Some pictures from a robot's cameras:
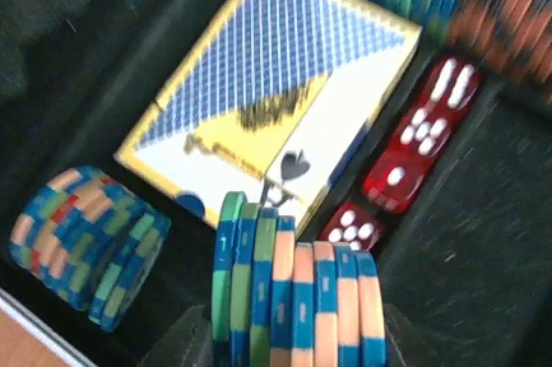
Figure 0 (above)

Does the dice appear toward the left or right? right
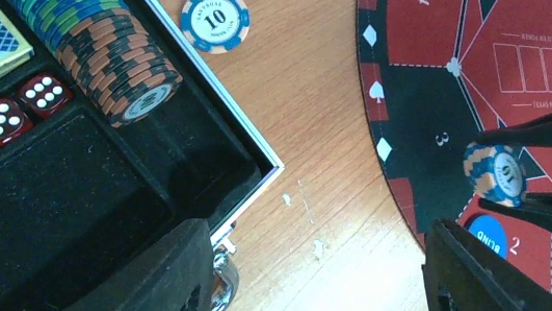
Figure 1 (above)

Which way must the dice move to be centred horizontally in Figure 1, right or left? right
